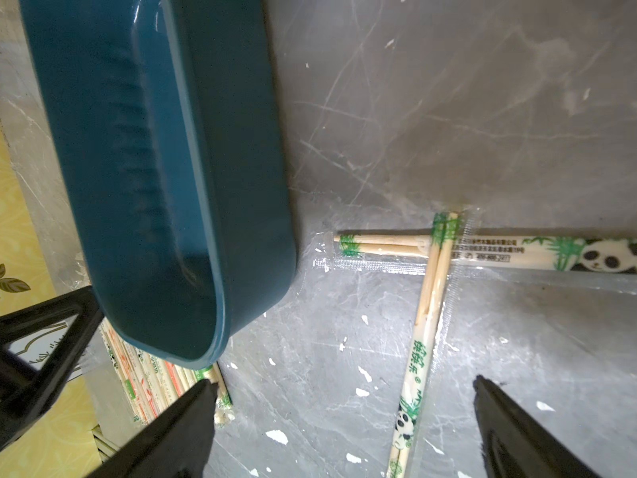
Prompt: Depth reading at point (376,331)? No need to be exact.
Response: About 155 mm from the camera.

Prompt: Let me know the depth of point (440,196). No need to be exact.
Response: I'd estimate 122 mm.

Prompt: Tell me which of point (356,91) and point (484,241) is more distant from the lens.
Response: Point (356,91) is the more distant one.

Prompt: Compute the depth of point (446,243) in camera coordinates. No need to be exact.
Response: It's 121 mm away.

Prompt: Depth estimate for point (302,41), please. No need to be exact.
Response: It's roughly 146 mm from the lens.

